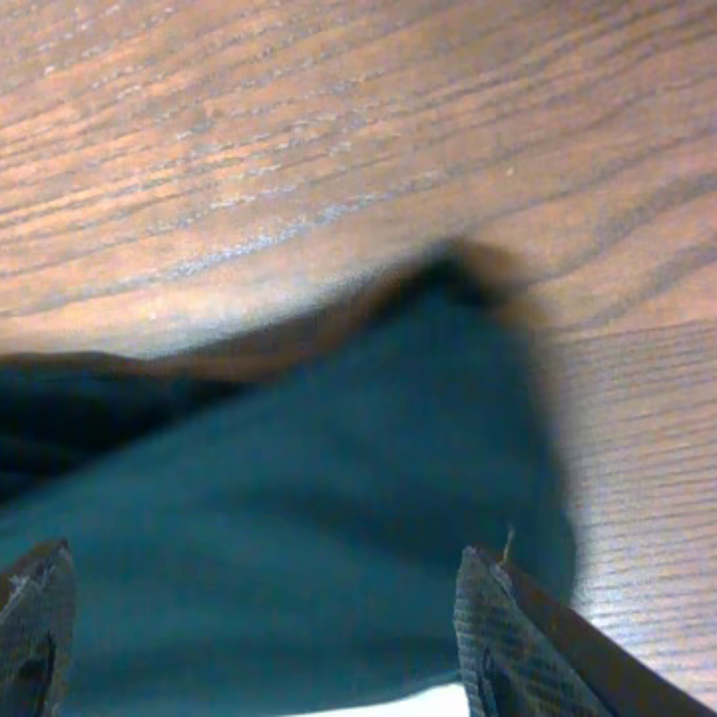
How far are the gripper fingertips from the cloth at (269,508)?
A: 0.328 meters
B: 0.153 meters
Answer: B
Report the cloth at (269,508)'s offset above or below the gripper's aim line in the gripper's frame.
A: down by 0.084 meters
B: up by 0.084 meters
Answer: A
